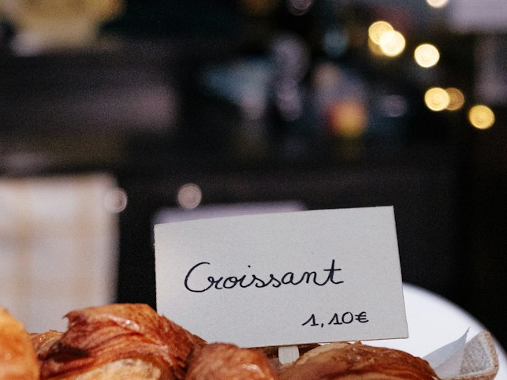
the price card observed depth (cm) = 69.4
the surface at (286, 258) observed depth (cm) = 69.4
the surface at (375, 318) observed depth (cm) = 69.7
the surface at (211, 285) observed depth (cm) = 69.6
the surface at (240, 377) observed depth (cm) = 64.0
